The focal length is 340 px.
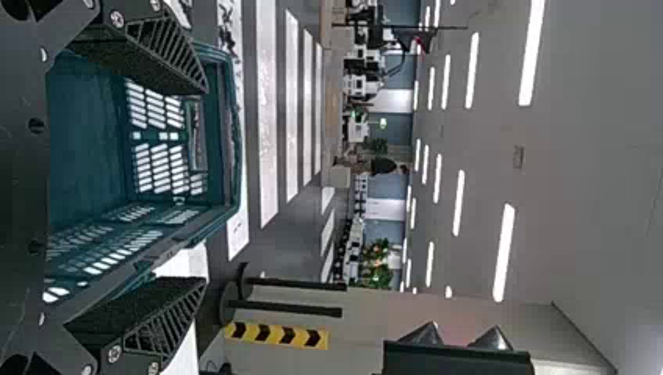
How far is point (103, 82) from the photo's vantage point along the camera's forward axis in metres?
0.412

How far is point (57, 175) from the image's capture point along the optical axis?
1.156 feet

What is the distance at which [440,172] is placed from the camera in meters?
8.071

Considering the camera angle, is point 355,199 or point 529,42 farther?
point 355,199

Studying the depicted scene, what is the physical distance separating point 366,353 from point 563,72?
2915 millimetres

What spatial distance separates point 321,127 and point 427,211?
4.579 metres

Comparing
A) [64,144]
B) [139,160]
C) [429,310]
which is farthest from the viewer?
[429,310]

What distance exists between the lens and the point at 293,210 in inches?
177.14

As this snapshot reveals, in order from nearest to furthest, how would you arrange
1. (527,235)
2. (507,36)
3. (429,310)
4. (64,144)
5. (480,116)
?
(64,144) → (429,310) → (527,235) → (507,36) → (480,116)

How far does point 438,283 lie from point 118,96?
7964 millimetres

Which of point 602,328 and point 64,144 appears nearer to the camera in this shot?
point 64,144

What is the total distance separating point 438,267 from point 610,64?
596.7 cm

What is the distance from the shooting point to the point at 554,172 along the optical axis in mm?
3045

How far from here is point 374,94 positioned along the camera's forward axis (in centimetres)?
995.0

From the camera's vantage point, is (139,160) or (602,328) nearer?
(139,160)

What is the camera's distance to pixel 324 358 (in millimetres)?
2483

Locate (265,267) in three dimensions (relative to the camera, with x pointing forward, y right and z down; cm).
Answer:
(348.0, -68.4, 84.4)

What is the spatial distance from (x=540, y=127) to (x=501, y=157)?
1049mm

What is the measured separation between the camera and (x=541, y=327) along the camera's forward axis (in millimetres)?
2605

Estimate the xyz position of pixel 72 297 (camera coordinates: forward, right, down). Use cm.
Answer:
(23.1, -17.8, 7.7)

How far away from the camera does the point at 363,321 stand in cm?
267.3

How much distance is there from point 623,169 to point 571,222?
673 mm

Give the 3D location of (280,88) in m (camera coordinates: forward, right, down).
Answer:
(3.677, -0.553, -1.061)
